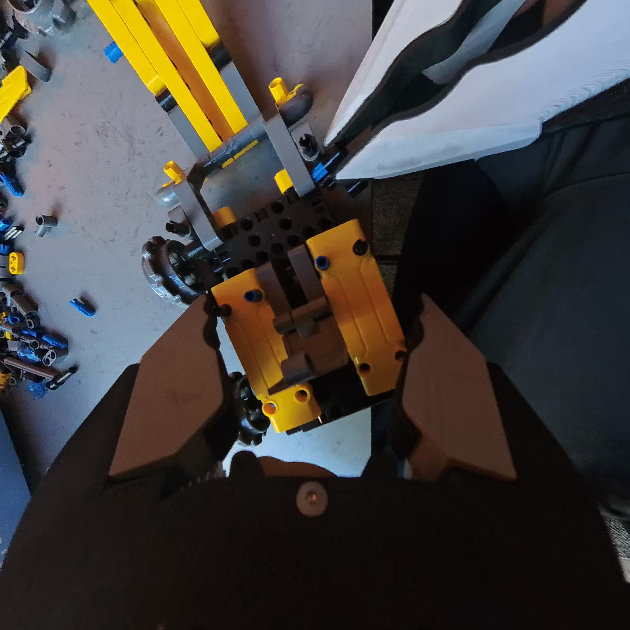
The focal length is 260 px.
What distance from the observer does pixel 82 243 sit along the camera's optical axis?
0.18 meters

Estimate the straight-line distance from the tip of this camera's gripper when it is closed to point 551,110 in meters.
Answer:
0.11

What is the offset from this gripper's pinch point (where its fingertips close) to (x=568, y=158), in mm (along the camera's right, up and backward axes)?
(177, 94, -32)

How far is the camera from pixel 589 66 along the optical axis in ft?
0.21

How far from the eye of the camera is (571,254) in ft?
0.61

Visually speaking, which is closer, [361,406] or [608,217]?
[361,406]

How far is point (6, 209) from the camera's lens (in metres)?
0.19

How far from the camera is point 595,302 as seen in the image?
7.16 inches

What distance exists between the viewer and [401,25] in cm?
8.0

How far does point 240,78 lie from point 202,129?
0.03m

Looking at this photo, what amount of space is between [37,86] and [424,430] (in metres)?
0.28

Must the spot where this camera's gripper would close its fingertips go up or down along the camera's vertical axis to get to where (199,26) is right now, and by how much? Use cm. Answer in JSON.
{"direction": "up", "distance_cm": 10.4}

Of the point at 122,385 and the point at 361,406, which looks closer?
the point at 122,385

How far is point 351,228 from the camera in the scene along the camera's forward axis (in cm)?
10.7

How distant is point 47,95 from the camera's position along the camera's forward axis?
166 millimetres

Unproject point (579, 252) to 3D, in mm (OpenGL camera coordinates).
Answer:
(184, 43, -184)

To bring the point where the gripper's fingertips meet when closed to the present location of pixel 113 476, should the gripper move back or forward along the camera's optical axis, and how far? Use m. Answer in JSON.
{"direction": "back", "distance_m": 0.095}

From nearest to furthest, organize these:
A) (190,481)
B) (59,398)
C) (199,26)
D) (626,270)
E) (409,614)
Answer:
(409,614), (190,481), (199,26), (626,270), (59,398)

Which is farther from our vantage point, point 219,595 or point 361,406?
point 361,406

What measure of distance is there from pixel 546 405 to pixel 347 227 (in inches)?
8.27

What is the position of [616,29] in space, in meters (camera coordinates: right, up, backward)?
(0.070, 0.066, -0.061)

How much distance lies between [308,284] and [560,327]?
0.643ft

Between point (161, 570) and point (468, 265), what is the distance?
0.730 feet

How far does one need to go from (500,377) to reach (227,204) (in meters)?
0.15

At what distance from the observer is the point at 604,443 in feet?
0.63

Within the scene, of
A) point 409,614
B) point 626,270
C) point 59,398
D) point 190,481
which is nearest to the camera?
point 409,614

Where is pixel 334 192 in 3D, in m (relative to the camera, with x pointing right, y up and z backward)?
(0.010, 0.064, -0.138)
